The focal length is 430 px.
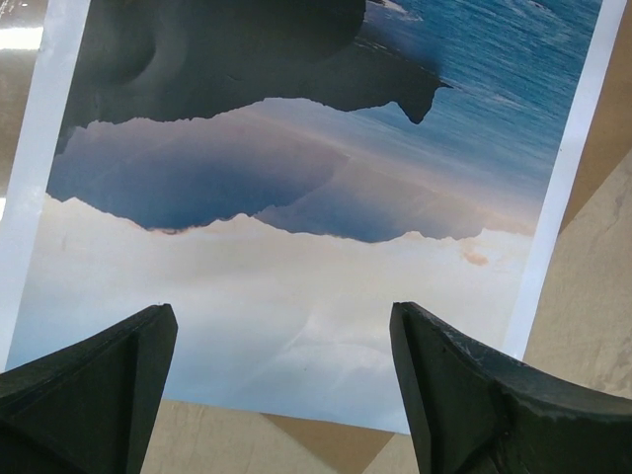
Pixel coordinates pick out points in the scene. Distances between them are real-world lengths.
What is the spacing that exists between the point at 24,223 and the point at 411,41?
0.713 feet

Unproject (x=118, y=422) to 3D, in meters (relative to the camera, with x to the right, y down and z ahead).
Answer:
(-0.050, 0.047, 0.105)

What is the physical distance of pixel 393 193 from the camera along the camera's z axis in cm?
23.9

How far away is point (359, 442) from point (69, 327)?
0.174m

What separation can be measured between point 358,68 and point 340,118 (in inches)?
1.10

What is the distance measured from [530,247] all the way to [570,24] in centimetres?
13.4

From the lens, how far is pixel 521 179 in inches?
10.16

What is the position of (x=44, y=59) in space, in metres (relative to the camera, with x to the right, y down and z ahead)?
(-0.124, -0.081, 0.190)

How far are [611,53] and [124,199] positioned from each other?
29.8 cm

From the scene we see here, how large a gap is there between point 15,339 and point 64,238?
0.055m

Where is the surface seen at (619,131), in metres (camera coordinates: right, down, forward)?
(0.193, -0.067, 0.273)

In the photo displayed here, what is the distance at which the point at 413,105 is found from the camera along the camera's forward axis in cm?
23.6

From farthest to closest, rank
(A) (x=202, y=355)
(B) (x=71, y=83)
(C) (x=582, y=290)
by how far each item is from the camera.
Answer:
1. (C) (x=582, y=290)
2. (A) (x=202, y=355)
3. (B) (x=71, y=83)

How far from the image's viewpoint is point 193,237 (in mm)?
215

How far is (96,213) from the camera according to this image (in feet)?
0.666

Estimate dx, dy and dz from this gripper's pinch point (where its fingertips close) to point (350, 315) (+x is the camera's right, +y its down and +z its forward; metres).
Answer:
(0.031, 0.018, 0.093)

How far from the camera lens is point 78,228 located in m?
0.202

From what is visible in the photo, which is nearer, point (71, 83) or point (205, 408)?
point (71, 83)

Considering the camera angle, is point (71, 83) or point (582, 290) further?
point (582, 290)

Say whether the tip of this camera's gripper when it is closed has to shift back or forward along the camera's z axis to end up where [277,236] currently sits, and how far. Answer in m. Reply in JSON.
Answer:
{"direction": "forward", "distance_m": 0.078}

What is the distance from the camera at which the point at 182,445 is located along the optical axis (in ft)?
0.744

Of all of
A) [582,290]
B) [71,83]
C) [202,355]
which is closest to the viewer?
[71,83]

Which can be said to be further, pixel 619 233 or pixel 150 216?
pixel 619 233

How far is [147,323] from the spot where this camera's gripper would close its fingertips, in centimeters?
4.5

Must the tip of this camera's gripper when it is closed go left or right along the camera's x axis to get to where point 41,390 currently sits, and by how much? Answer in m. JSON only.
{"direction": "left", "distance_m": 0.039}

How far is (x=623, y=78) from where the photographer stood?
0.269 m

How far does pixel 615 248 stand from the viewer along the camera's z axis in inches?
11.24
